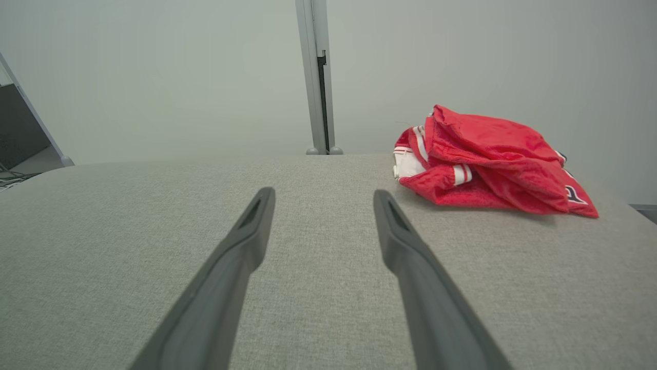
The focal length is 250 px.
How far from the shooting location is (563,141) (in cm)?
65.5

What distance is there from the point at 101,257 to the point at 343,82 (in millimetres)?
584

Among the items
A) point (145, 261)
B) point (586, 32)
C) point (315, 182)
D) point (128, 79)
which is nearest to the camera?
point (145, 261)

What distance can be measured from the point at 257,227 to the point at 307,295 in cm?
14.9

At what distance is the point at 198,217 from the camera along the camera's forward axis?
0.306 metres

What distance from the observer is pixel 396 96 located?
0.651m

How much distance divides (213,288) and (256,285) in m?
0.172

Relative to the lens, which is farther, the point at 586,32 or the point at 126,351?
the point at 586,32

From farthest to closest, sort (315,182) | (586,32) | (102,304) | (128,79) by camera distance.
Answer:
(128,79)
(586,32)
(315,182)
(102,304)

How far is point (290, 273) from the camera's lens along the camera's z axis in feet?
0.745

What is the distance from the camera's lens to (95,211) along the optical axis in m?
0.343

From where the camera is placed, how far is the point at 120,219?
0.319m

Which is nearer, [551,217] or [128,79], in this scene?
[551,217]

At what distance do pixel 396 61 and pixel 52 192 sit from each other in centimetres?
74.0

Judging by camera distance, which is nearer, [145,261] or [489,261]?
[489,261]

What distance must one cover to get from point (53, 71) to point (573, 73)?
4.695 feet

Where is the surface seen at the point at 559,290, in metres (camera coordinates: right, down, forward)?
(0.189, 0.090, 0.199)

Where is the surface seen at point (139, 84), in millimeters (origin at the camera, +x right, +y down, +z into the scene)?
(-546, -277, 717)

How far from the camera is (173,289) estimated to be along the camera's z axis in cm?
22.2

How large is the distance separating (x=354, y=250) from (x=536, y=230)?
188 mm

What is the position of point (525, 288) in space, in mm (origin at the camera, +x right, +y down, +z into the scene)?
(163, 89, 202)

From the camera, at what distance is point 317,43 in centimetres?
61.3

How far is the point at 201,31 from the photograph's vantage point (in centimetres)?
62.2
